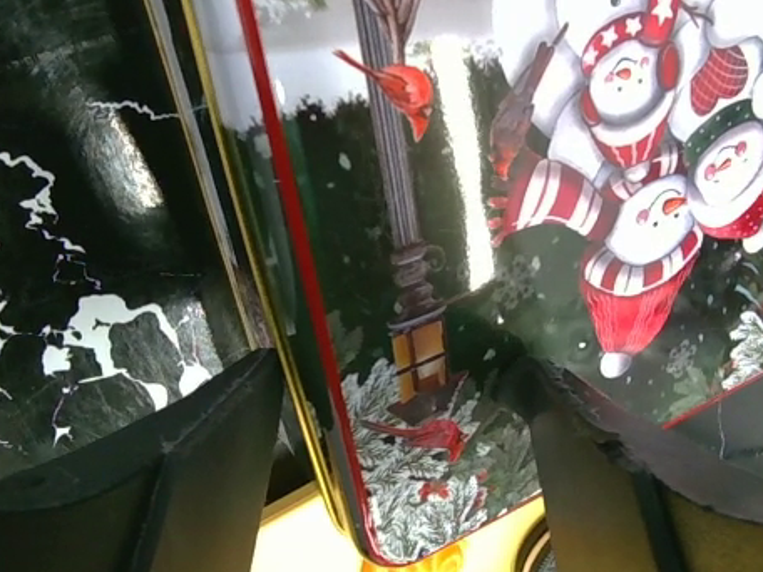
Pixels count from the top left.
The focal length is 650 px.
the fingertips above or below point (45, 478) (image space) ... above
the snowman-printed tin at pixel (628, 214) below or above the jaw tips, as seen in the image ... above
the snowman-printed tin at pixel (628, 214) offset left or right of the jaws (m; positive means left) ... -0.051
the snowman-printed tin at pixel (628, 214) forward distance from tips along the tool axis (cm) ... 2.7
